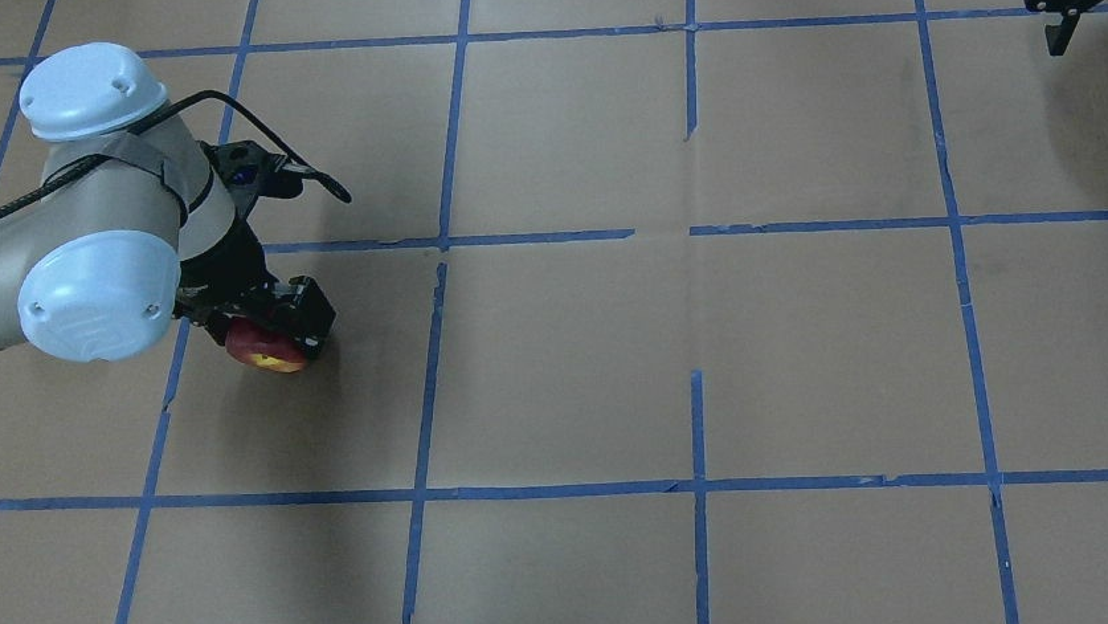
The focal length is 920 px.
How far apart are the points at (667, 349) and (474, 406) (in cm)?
18.0
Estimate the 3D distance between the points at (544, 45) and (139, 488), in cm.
56.5
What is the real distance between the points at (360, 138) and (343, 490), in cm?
35.6
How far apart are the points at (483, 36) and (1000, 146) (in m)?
0.546
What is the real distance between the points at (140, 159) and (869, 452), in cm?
58.8
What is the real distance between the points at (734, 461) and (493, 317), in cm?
25.9
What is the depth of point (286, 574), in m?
0.774
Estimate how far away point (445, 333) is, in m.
0.858
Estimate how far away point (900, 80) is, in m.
0.941
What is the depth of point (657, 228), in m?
0.883
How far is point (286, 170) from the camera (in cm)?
74.1
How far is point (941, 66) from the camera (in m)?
0.944
